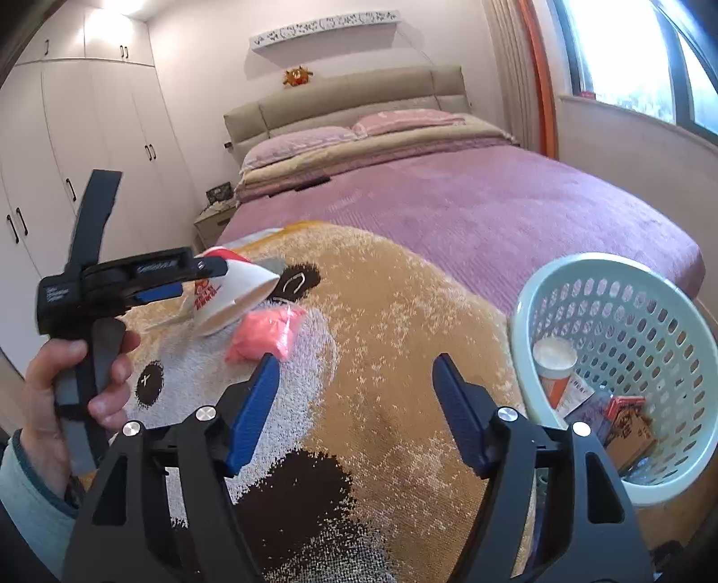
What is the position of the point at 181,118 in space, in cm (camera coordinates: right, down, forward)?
(-145.1, -142.1, 158.5)

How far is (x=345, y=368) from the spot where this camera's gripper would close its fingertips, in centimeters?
4.8

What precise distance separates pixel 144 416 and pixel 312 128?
1.77m

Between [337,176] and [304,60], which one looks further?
[304,60]

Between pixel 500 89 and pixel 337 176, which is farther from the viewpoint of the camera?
pixel 500 89

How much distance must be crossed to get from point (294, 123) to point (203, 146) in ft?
2.71

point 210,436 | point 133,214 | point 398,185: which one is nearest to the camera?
point 210,436

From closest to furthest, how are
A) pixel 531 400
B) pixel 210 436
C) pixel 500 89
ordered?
pixel 210 436 < pixel 531 400 < pixel 500 89

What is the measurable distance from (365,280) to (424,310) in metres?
0.06

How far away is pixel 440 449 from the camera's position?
12.0 centimetres

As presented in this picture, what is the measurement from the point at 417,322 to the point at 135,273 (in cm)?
19.4

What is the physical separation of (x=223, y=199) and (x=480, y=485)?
240.3cm

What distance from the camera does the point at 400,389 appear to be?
15.3cm

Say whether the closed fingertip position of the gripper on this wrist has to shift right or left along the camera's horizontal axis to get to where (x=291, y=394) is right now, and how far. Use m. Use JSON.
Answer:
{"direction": "left", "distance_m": 0.045}

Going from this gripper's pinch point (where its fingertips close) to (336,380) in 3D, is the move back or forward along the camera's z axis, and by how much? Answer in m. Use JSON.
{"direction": "forward", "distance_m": 0.040}

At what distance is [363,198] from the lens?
96.9 centimetres

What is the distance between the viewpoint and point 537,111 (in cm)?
144.6

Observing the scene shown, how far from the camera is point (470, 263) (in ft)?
1.78

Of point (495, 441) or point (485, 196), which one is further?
point (485, 196)

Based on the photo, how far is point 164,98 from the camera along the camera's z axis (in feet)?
4.68

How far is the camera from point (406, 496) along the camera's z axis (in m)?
0.10

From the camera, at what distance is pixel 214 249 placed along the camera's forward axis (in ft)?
0.82

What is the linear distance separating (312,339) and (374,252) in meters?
0.11

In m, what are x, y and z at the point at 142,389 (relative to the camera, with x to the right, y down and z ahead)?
(-0.210, 0.095, 0.195)

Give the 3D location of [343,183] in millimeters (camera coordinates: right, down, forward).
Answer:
(-70, -492, 1192)

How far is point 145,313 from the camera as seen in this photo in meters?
0.29

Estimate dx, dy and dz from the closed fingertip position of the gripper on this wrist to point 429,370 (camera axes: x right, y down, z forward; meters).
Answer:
(0.041, 0.011, 0.029)
